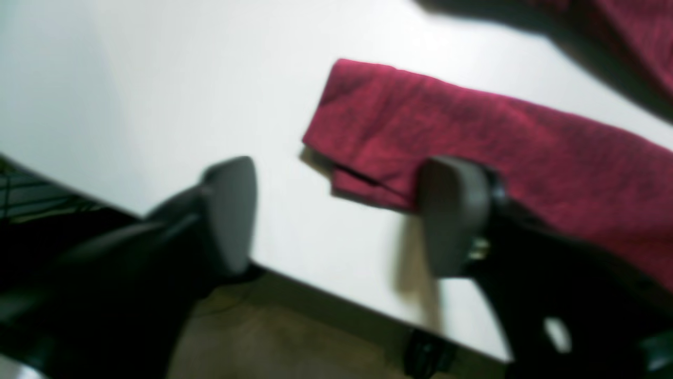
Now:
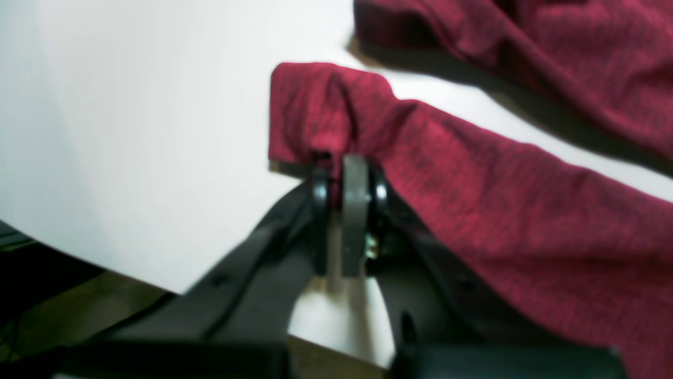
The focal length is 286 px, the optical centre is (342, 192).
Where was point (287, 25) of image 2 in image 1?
out of view
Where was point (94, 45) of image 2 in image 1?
out of view
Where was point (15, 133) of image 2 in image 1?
[59, 77]
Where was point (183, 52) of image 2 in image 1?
out of view
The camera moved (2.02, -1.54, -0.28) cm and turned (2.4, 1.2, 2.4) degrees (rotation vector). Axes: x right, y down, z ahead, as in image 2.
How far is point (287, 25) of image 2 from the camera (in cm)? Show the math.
Same point in image 1: out of view, so can't triangulate
Depth by eye ≈ 13.6 cm
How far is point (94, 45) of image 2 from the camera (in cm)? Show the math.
Same point in image 1: out of view, so can't triangulate
Depth by eye ≈ 14.0 cm
